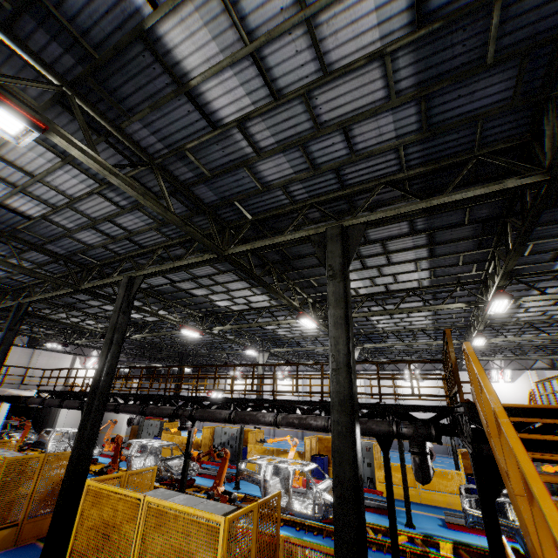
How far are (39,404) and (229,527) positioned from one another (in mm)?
18466

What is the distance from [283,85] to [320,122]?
1.02 m

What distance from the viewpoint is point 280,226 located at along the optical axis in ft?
29.1

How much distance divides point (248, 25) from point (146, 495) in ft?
27.9

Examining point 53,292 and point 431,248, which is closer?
point 431,248

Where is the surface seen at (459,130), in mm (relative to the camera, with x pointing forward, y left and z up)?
(5574, -3597, 2970)

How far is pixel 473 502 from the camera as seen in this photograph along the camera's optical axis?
808 centimetres

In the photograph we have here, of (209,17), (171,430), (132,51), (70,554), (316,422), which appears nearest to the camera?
(209,17)

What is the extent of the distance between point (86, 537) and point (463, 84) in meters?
11.4

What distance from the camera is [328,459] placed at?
1761 cm

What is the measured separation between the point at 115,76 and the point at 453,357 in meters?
8.01

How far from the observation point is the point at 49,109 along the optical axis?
18.2ft

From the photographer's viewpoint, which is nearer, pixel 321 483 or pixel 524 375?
pixel 321 483

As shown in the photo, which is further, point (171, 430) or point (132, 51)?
point (171, 430)

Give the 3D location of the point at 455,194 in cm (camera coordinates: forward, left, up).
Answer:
(580, -367, 175)

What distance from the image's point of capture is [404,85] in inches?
191

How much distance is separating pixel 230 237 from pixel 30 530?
10781mm

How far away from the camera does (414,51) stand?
438 centimetres

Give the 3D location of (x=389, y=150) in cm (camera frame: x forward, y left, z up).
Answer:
(608, -240, 280)

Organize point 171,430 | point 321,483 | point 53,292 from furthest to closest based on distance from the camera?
point 171,430 → point 53,292 → point 321,483

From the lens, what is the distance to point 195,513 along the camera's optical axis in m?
4.94

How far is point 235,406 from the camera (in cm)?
1180

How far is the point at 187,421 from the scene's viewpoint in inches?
462
